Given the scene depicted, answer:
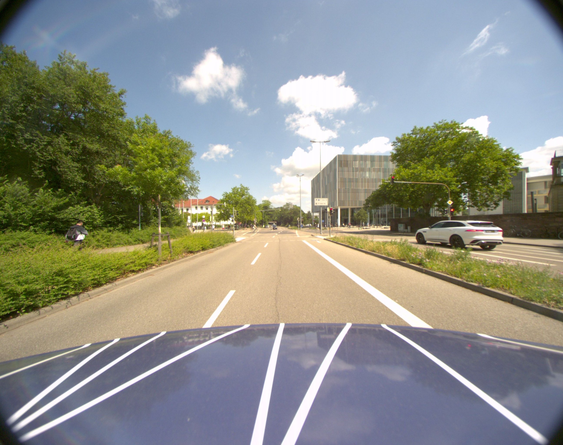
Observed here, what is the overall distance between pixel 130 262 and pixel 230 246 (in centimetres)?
908

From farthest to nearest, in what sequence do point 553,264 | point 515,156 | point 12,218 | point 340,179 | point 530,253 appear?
point 340,179
point 515,156
point 530,253
point 12,218
point 553,264

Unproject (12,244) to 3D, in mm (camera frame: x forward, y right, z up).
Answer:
(8004, -10934, -817)

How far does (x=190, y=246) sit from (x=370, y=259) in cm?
878

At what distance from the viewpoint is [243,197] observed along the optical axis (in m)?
53.6

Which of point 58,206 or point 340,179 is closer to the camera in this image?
point 58,206

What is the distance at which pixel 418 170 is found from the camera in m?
24.4

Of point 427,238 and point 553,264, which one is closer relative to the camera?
point 553,264

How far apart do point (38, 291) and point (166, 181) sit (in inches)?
200

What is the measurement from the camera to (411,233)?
99.1 feet

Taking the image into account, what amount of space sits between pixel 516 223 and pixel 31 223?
35216 millimetres

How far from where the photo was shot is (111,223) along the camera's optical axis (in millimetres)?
14927

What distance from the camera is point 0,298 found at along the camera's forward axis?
10.3 ft

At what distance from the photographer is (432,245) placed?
14.1 metres

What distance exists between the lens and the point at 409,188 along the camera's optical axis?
24901mm

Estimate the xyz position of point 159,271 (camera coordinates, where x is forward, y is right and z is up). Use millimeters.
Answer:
(6966, -4341, -1636)

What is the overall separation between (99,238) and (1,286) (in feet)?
35.4

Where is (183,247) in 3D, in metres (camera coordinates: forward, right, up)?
(9.98, -4.99, -1.13)

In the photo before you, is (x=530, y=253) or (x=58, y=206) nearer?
(x=58, y=206)

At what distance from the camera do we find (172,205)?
67.4ft

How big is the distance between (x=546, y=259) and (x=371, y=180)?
2898 inches

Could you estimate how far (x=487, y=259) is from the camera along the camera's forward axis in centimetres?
858

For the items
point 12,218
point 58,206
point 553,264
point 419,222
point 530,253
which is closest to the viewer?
point 553,264
